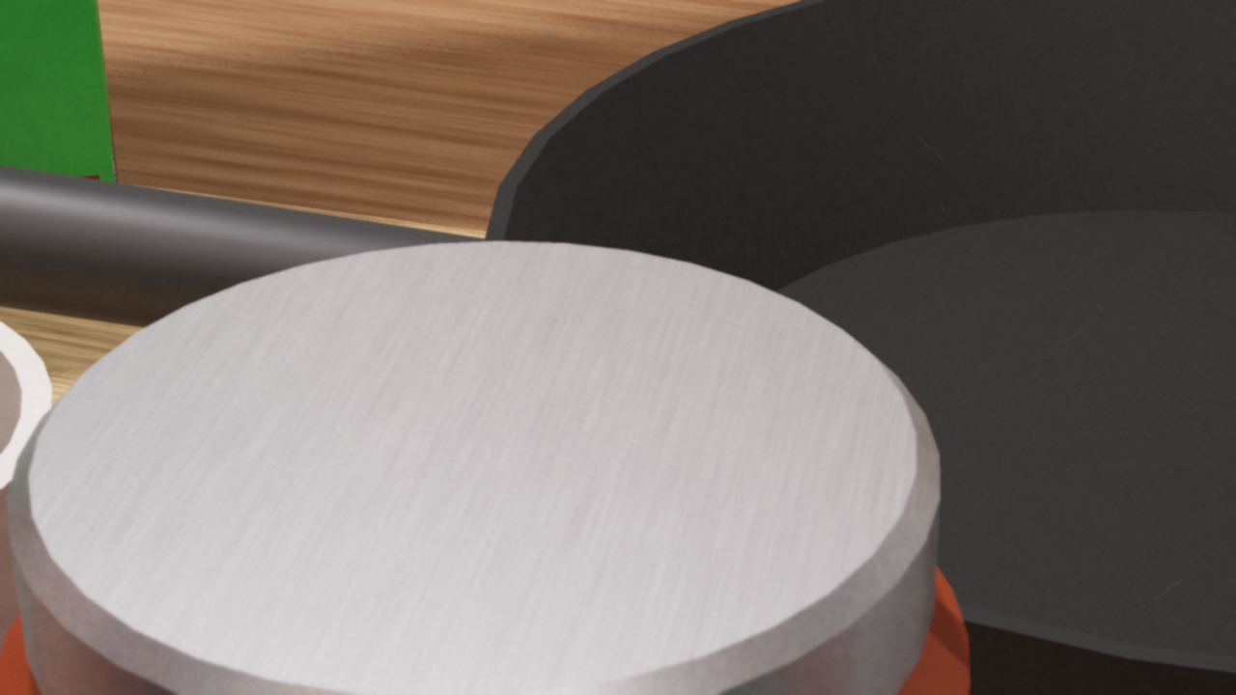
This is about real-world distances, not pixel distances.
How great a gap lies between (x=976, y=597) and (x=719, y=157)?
0.117 m

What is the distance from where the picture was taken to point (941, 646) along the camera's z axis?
214 mm

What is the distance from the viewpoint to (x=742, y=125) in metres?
0.477

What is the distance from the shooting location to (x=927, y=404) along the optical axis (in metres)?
0.438

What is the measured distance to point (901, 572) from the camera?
7.71 inches

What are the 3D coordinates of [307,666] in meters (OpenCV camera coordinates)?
(-0.022, 0.023, 0.183)

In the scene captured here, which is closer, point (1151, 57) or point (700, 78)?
point (700, 78)

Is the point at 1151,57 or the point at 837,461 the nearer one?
the point at 837,461

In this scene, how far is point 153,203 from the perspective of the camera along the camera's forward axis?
0.395 metres

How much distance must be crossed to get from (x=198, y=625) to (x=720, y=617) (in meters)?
0.038

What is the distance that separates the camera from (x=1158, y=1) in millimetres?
504

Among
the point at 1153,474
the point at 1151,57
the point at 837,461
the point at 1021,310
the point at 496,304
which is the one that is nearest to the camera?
the point at 837,461

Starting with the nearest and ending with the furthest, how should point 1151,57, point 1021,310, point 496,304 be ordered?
point 496,304
point 1021,310
point 1151,57

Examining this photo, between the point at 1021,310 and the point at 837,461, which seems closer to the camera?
the point at 837,461

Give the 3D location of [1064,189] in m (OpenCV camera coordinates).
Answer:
(0.087, -0.031, 0.503)

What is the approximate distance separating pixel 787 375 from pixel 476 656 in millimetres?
47

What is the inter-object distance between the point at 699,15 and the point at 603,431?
0.410 m

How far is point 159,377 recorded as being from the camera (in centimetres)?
22.0

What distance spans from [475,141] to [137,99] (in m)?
0.080

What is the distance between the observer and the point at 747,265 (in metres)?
0.471

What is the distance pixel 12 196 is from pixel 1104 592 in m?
0.175

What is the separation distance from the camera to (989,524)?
405mm

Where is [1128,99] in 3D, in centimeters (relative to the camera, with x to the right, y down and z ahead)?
(9.9, -4.8, 50.4)
